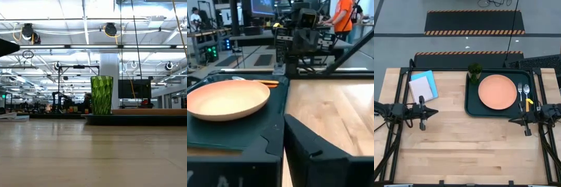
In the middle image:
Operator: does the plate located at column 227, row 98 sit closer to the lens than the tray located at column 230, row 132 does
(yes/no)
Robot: No.
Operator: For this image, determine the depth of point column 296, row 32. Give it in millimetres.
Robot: Its depth is about 504 mm.
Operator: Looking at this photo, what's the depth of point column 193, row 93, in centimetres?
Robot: Roughly 51.9 cm from the viewpoint.
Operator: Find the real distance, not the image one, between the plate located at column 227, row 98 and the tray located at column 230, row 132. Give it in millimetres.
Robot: Estimated: 196 mm.
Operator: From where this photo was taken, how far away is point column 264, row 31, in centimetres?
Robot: 123.0 cm.
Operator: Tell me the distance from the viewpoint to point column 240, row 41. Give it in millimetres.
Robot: It's 1154 mm away.
